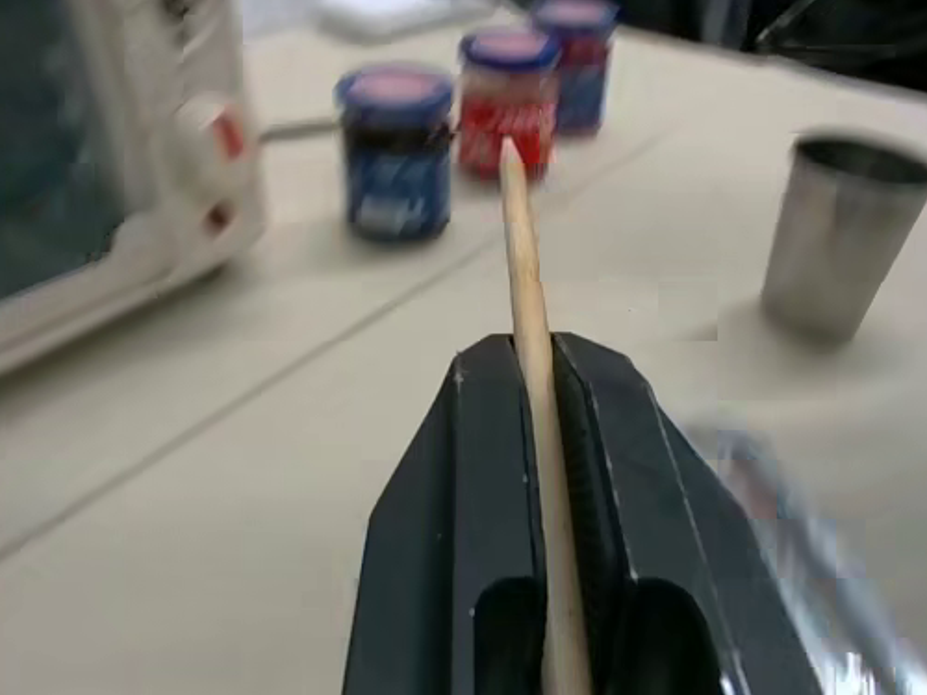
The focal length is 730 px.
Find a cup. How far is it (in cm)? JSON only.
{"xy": [844, 232], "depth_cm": 31.3}
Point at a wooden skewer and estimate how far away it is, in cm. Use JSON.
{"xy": [521, 258], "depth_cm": 11.0}
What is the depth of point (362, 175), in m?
0.375
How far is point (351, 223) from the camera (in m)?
0.401
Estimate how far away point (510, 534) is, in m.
0.061
